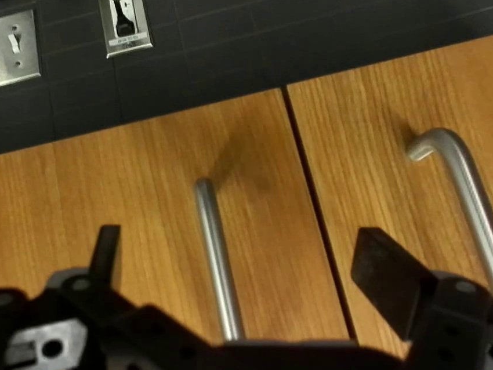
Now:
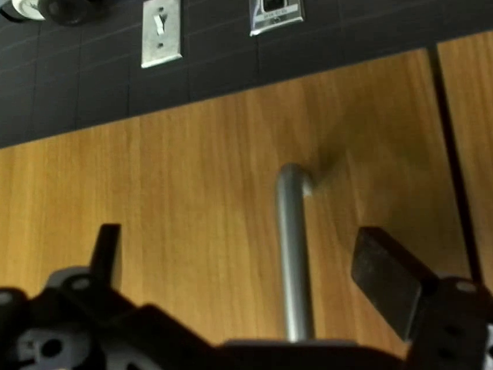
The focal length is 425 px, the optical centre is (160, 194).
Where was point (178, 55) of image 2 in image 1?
[37, 74]
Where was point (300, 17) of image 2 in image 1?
[150, 43]
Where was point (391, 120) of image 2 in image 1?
[263, 140]
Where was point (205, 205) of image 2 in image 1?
[126, 218]
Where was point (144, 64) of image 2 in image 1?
[0, 82]
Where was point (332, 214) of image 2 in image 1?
[230, 215]
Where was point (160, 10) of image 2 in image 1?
[13, 29]
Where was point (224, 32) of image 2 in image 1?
[81, 53]
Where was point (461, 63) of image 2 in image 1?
[303, 99]
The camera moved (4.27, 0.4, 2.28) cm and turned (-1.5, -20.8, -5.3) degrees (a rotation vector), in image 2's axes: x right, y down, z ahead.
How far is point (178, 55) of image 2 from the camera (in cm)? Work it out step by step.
Same point in image 1: (37, 74)
Lens distortion: small
With the camera's turn undone = (37, 74) rotated by (1.5, 20.8, 5.3) degrees = (206, 62)
Shift in x = 206 − 178 = 28 px
Pixels from centre = 206 − 160 = 46 px
Depth = (focal length × move right − pixels from centre × move ahead) / shift = (425 × 4.27 − 46 × 2.28) / 28 = (1814.75 − 104.88) / 28 = 1709.87 / 28 = 61.1 cm
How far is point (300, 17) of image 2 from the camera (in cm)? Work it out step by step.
Same point in image 1: (150, 43)
Lens distortion: small
With the camera's turn undone = (150, 43) rotated by (1.5, 20.8, 5.3) degrees = (327, 27)
Shift in x = 327 − 300 = 27 px
Pixels from centre = 327 − 160 = 167 px
Depth = (focal length × move right − pixels from centre × move ahead) / shift = (425 × 4.27 − 167 × 2.28) / 27 = (1814.75 − 380.76) / 27 = 1433.99 / 27 = 53.1 cm
